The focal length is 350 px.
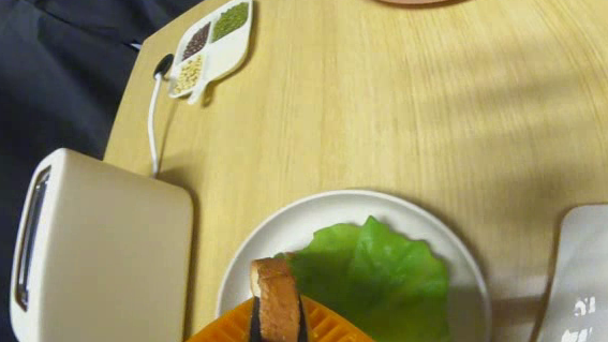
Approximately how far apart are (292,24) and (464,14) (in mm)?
207

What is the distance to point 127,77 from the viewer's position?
2.933ft

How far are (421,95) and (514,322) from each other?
20.0 centimetres

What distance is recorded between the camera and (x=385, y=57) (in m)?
0.29

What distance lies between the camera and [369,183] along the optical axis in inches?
10.39

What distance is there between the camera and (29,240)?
245mm

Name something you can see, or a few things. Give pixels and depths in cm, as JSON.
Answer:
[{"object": "round white plate", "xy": [269, 238], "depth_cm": 26.8}, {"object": "green lettuce leaf", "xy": [381, 281], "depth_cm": 20.5}, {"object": "cream toaster", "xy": [103, 259], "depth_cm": 24.4}, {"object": "wooden table", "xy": [506, 93], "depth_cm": 22.0}]

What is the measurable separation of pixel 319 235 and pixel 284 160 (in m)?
0.10

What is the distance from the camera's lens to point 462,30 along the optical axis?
0.833 feet

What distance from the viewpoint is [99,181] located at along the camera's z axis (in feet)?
0.85

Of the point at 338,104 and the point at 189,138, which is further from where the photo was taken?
the point at 189,138

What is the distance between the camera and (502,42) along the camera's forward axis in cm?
23.0

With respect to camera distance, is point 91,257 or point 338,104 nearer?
point 91,257

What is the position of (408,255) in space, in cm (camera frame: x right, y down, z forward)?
(6.4, 5.9, 20.2)

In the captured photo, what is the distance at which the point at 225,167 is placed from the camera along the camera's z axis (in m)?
0.36

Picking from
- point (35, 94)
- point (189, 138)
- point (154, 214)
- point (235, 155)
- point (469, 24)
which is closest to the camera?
point (469, 24)

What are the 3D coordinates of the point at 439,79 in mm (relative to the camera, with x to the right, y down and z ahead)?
(108, -81, 256)

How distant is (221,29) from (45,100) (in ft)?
2.19
